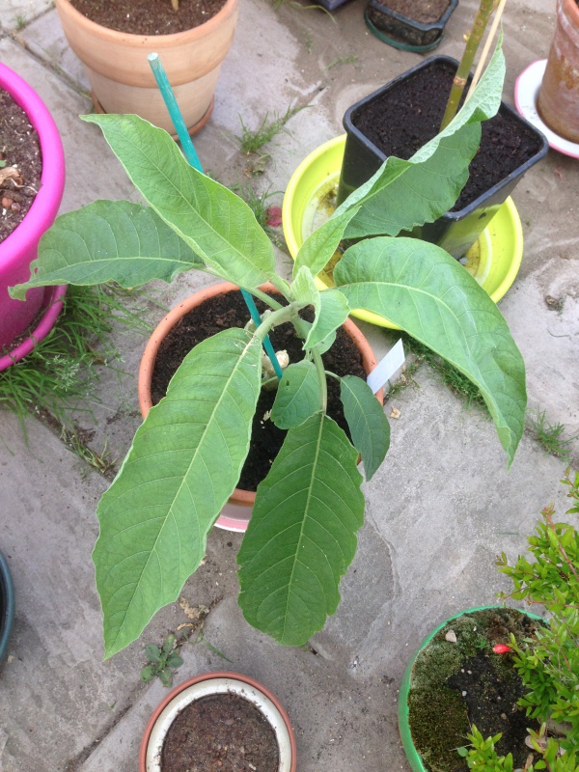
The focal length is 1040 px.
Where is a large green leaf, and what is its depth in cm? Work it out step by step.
Location: (174, 484)
Edges: (107, 655), (240, 331)
Span in the image = sqrt((240 - 107)^2 + (655 - 331)^2) = 350 px
True span ≈ 26.9 cm
Distance = focal length * true span / span in the image = 1040 * 26.9 / 350 = 79.9 cm
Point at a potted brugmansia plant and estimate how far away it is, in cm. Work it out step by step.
Location: (230, 374)
Edges: (109, 654), (495, 56)
Span in the image = sqrt((495 - 109)^2 + (654 - 56)^2) = 712 px
True span ≈ 56.7 cm
Distance = focal length * true span / span in the image = 1040 * 56.7 / 712 = 82.8 cm
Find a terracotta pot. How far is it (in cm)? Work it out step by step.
Location: (146, 371)
Edges: (202, 289), (246, 529)
Span in the image = sqrt((246 - 202)^2 + (529 - 289)^2) = 244 px
True span ≈ 26.3 cm
Distance = focal length * true span / span in the image = 1040 * 26.3 / 244 = 112.1 cm
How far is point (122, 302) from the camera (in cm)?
139.5
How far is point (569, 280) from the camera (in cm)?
149.7
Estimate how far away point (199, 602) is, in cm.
124.5
